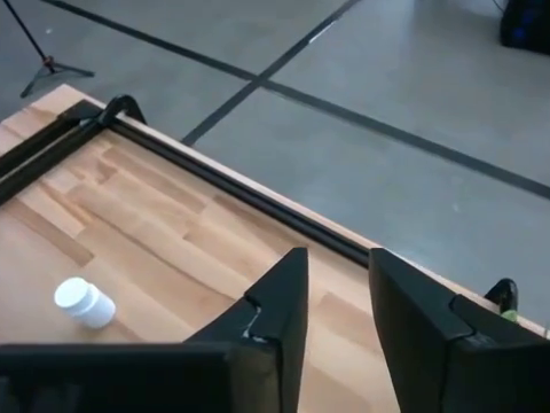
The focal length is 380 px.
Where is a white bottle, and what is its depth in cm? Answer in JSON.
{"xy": [85, 303], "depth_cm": 42.2}
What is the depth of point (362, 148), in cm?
186.7
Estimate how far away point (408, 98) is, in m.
2.09
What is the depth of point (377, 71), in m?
2.25
